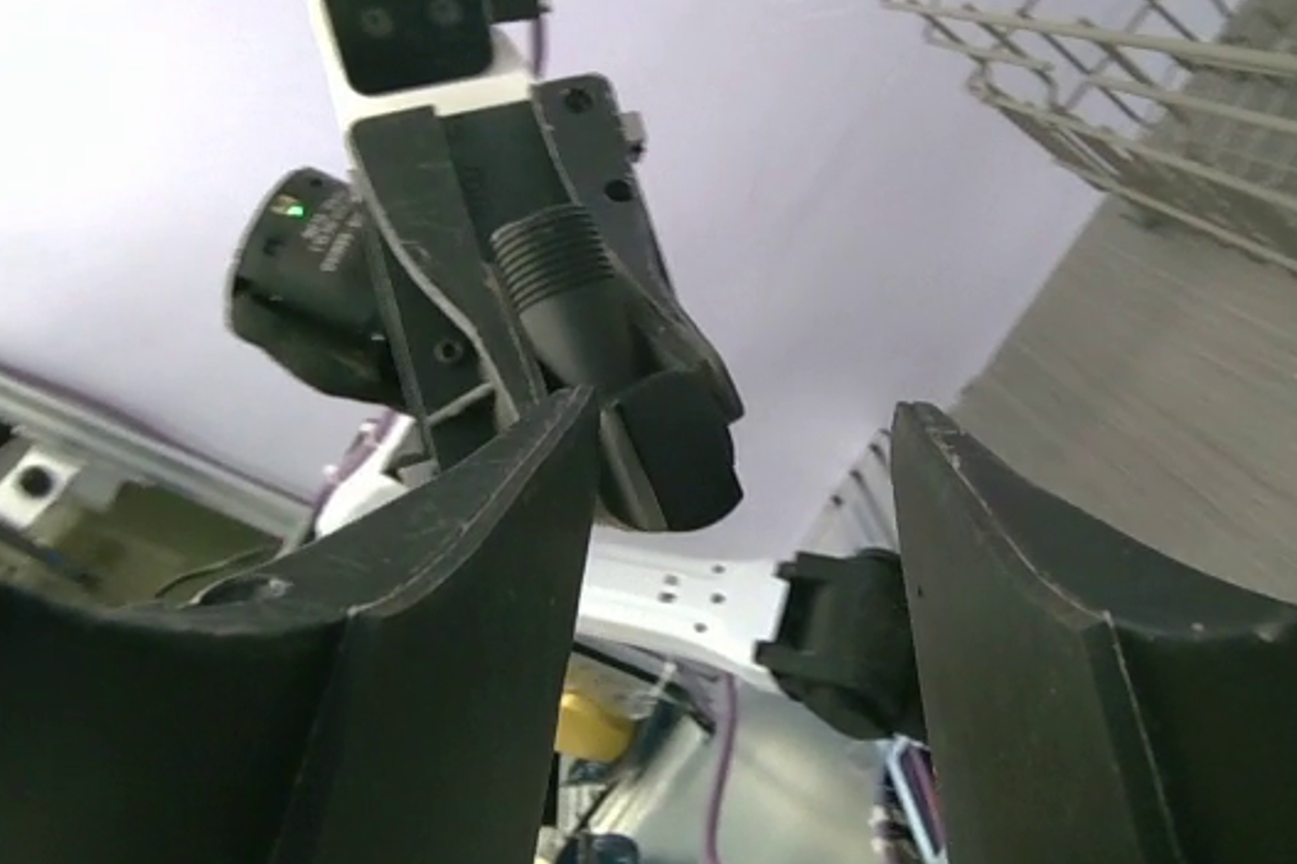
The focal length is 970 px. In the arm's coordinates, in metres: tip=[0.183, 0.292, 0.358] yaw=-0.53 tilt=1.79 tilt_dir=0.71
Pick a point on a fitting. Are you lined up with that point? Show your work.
Fitting: at (559, 279)
Where the gripper would land, going straight down: below the image
Gap right in the image ≈ -0.015 m
Gap up in the image ≈ 0.039 m
Image right, in the arm's axes = (cos(yaw), sin(yaw)) = (cos(-0.53), sin(-0.53)) = (0.863, -0.506)
Image up, in the arm's axes = (-sin(yaw), cos(yaw)) = (0.506, 0.863)
Move = gap right × image right + gap up × image up = -0.015 × (0.863, -0.506) + 0.039 × (0.506, 0.863) = (0.007, 0.041) m
Target = tip + move = (0.183, 0.292) + (0.007, 0.041) = (0.190, 0.333) m
Length of the move = √(0.007² + 0.041²) = 0.042 m
Lined up (within 0.02 m)? 0.042 ≥ 0.02, so no
